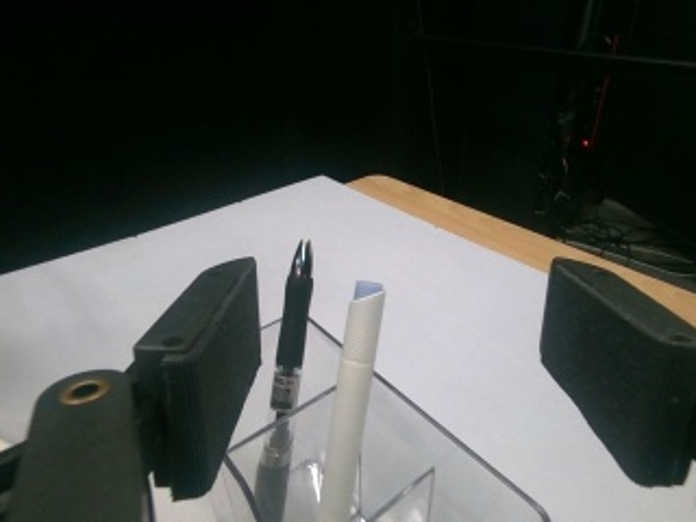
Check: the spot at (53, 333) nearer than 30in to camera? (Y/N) Y.
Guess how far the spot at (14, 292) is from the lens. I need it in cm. Maybe 40.4cm.
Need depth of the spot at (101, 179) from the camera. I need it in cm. Depth: 70.1cm.
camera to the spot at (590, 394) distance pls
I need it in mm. About 78mm from the camera.
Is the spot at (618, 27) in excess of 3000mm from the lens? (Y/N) N.
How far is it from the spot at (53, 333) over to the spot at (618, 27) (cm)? I'd say 201.0cm.
